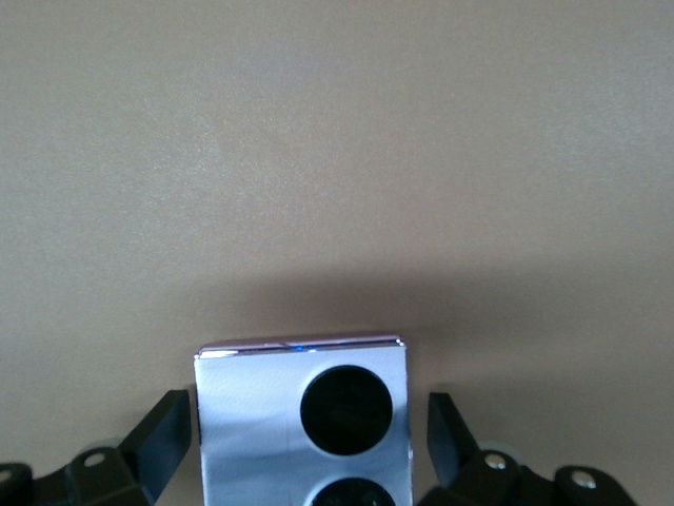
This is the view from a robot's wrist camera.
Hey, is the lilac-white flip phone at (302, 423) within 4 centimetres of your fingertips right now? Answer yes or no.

Yes.

